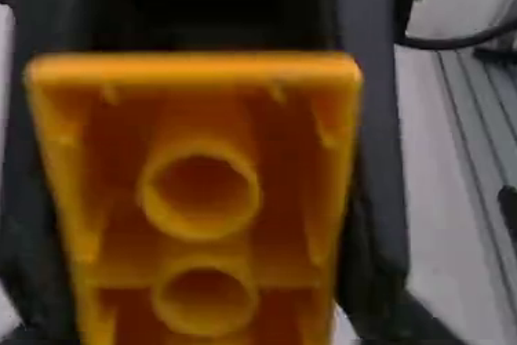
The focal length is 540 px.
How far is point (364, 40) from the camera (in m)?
0.07
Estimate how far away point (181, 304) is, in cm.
6.9
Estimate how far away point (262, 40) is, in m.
0.12
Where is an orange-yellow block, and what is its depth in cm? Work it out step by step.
Position in the image: (199, 166)
Opposite edges: (62, 240), (337, 240)
Apparent size = 337 - 62 = 275 px
True size ≈ 3.2 cm
Depth = focal length · true size / apparent size = 540 · 3.2 / 275 = 6.3 cm
